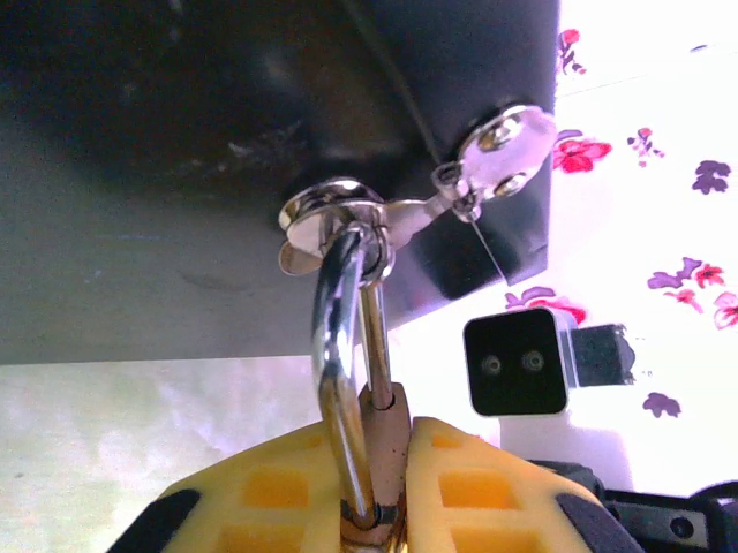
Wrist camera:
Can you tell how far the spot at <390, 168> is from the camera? 6.1 cm
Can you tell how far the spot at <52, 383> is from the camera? 12.3 cm
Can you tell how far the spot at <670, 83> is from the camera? 69.4 cm
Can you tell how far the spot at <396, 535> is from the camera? 6.5 cm
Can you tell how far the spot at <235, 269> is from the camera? 8.1 cm
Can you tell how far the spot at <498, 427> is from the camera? 63.6 cm
